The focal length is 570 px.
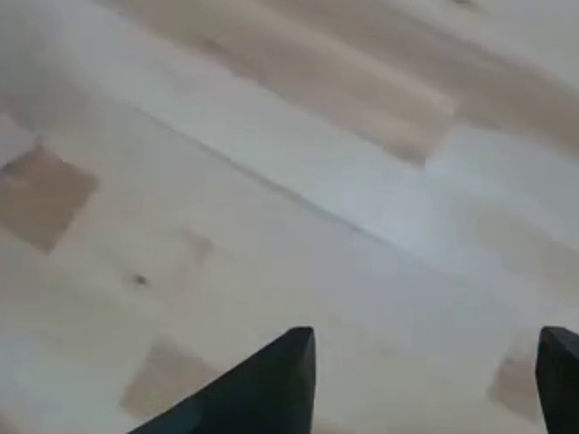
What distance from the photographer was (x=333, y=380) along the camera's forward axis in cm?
26.9

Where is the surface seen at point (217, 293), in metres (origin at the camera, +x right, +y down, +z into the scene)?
(-0.035, 0.039, 0.291)

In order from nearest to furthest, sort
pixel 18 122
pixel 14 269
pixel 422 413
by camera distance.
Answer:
1. pixel 422 413
2. pixel 14 269
3. pixel 18 122

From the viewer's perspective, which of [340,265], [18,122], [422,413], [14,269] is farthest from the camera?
[18,122]

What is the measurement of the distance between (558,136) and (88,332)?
26.3 centimetres

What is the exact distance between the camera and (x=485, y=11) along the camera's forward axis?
1.047ft

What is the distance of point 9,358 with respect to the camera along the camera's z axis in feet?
0.973

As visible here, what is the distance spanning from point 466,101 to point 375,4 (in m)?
0.079

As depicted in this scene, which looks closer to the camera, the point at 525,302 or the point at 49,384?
the point at 525,302

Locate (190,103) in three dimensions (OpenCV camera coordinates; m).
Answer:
(-0.052, -0.061, 0.326)

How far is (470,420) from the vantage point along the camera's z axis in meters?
0.253

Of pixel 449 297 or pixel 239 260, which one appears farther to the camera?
pixel 239 260

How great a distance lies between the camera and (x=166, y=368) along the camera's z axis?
283 mm

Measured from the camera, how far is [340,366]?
10.65 inches

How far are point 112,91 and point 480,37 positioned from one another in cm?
20.7

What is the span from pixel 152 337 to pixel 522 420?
0.605ft

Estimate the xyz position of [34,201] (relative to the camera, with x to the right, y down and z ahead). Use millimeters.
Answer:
(-132, -7, 321)

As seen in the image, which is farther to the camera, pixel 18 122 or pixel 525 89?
pixel 18 122

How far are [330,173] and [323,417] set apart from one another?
12.4 cm

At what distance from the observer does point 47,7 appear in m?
0.358

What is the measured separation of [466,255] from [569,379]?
0.199m

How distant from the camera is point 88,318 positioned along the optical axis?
0.297 metres

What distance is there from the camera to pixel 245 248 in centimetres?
29.6
